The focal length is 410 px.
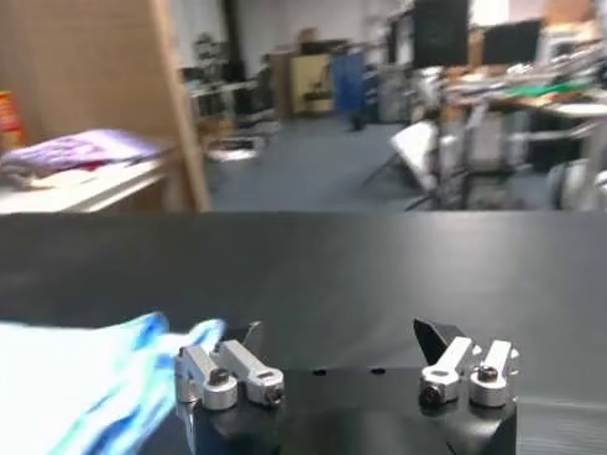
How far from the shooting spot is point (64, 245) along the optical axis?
0.600 meters

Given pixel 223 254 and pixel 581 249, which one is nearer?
pixel 581 249

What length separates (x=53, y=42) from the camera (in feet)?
4.545

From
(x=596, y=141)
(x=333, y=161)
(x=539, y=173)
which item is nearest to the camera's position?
(x=596, y=141)

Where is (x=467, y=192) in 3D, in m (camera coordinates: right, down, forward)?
(0.884, -0.188, 2.150)

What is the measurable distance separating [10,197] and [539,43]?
374.9 centimetres

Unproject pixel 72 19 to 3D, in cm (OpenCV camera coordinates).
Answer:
(-75.5, -68.0, 136.2)

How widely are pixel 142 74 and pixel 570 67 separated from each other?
8.293ft

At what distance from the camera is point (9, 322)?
1.396ft

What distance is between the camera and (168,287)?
456 millimetres

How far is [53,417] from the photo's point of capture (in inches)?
10.34

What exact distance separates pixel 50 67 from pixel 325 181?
8.015 ft

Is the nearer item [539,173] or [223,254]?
[223,254]

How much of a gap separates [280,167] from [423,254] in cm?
379.1

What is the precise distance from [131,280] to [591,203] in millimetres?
1583

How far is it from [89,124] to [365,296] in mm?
1440

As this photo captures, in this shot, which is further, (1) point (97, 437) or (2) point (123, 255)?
(2) point (123, 255)

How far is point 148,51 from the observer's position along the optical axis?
4.603 feet

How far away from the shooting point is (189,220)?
64.0cm

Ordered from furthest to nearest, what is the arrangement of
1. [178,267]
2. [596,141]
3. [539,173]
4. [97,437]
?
[539,173] > [596,141] > [178,267] > [97,437]

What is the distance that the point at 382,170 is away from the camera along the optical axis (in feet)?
12.115

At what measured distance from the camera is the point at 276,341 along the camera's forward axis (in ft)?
1.142

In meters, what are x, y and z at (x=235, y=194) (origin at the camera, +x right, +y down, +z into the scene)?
(-0.570, -0.274, 3.473)
